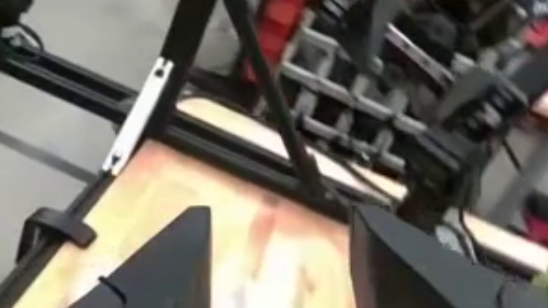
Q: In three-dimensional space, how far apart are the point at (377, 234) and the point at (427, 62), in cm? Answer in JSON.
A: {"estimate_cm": 43}
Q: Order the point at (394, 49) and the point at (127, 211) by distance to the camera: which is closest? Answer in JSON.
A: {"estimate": "point at (394, 49)"}
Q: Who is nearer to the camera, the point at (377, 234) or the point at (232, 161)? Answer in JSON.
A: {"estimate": "point at (377, 234)"}
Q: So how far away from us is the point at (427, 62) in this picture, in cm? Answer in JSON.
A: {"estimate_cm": 50}
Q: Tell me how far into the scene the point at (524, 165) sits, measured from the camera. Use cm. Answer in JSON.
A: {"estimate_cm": 277}
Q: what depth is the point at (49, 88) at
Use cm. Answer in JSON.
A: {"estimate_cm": 74}
